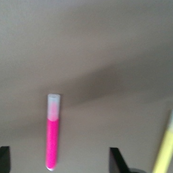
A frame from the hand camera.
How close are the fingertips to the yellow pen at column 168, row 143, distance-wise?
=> 19.9 centimetres.
